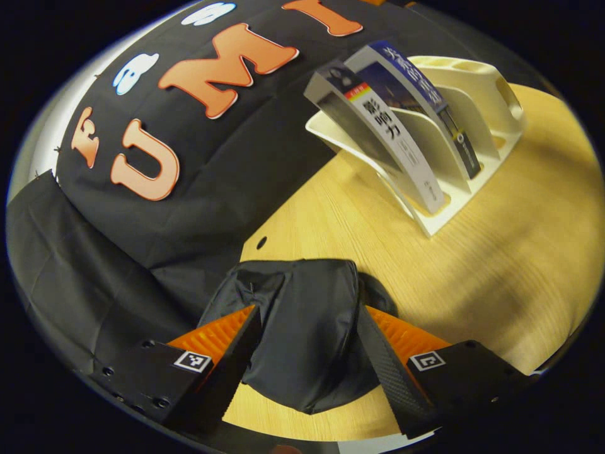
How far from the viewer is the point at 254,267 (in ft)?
1.48

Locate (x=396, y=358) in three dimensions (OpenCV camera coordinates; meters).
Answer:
(0.045, 0.072, 0.070)

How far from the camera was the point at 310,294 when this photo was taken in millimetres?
280

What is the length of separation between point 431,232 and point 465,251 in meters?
0.06

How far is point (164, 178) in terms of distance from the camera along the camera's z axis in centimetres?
62.8

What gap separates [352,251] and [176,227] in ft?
2.55

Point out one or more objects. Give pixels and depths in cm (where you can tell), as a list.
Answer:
- black schoolbag (307,328): 23.8 cm
- grey-spined book (382,139): 19.0 cm
- white bookshelf (457,195): 21.9 cm
- blue book (426,107): 17.0 cm
- wooden table (508,265)

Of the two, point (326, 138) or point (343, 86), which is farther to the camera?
point (326, 138)

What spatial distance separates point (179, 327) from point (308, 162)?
3.052ft

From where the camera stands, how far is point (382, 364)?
0.07 meters

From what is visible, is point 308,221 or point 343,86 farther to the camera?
point 308,221

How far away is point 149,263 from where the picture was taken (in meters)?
0.85

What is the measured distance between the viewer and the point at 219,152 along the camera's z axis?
0.61 metres

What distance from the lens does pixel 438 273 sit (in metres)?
0.19

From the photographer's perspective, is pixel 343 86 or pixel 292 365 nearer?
pixel 343 86

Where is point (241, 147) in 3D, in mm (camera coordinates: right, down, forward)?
(-205, -302, 610)

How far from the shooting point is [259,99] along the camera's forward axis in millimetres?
508

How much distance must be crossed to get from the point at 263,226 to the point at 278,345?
1.964 ft
